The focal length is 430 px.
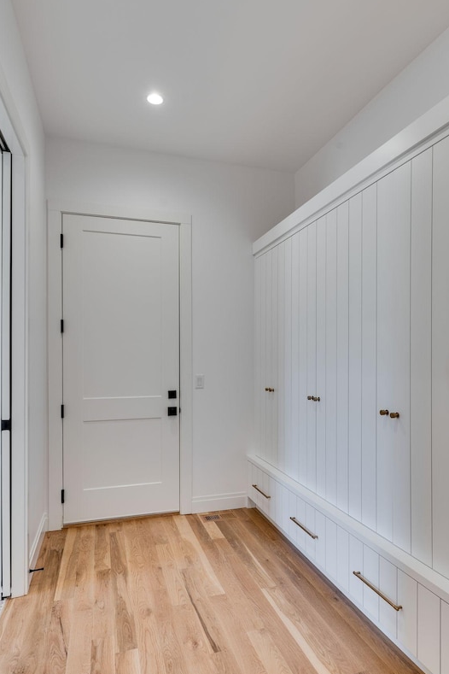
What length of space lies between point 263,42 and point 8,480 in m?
2.47

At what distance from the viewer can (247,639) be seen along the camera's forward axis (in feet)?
5.87

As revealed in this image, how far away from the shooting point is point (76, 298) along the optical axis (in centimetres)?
309

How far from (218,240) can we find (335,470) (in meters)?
1.99

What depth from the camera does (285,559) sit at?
2.50 metres

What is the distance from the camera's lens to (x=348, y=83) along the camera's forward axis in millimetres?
2449

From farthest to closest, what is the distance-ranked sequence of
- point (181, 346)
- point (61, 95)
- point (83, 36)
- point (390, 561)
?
1. point (181, 346)
2. point (61, 95)
3. point (83, 36)
4. point (390, 561)

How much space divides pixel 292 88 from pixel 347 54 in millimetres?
381

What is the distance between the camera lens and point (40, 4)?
6.51 feet

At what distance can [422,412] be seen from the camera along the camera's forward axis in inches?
63.4

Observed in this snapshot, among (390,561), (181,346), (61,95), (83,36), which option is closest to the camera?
(390,561)

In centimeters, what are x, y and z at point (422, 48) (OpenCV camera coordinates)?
(97, -141, 216)

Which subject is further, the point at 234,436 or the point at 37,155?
the point at 234,436

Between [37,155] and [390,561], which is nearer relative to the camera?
[390,561]

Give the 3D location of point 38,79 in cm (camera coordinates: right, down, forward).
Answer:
(-102, -141, 250)

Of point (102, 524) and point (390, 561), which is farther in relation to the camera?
point (102, 524)

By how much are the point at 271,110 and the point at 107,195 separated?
128 centimetres

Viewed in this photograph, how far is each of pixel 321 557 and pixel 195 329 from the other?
1.80 meters

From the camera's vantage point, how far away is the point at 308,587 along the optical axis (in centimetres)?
219

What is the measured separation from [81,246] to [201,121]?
117 centimetres

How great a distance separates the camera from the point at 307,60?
228cm

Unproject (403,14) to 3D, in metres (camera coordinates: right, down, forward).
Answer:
(0.79, -1.41, 1.95)

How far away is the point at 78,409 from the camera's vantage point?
3067 millimetres
